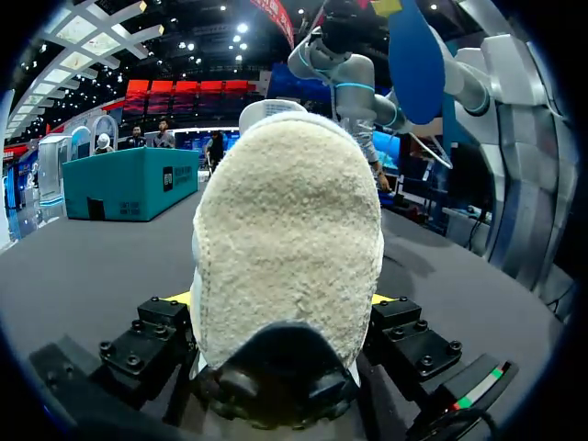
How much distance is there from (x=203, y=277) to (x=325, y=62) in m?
0.44

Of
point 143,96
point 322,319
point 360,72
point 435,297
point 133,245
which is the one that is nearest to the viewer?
point 322,319

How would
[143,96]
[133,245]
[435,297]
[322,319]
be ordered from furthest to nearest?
[143,96] → [133,245] → [435,297] → [322,319]

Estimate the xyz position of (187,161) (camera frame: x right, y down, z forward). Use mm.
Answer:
(-292, -172, 496)

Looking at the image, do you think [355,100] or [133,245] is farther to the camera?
[355,100]

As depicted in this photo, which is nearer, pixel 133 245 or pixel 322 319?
pixel 322 319

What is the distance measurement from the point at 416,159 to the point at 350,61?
13.513 ft

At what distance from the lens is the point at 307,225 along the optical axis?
0.05m

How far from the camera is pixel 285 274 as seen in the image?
0.05 m

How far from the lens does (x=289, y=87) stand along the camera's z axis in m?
2.12

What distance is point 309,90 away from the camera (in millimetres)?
2148

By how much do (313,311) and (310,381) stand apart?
22mm

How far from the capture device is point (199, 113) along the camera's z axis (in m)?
4.59

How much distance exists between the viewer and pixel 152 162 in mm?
297

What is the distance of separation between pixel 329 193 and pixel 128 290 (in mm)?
191

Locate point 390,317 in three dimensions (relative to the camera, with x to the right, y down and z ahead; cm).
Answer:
(4.0, 3.8, 6.2)

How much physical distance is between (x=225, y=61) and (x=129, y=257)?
6261mm

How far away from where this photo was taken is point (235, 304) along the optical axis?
4.9cm

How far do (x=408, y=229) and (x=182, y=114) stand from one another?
6150 mm

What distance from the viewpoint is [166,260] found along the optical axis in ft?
0.63

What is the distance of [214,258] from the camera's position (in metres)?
0.05

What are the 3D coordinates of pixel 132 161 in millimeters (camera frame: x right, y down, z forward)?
(-282, -107, 258)

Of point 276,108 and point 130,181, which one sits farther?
point 130,181
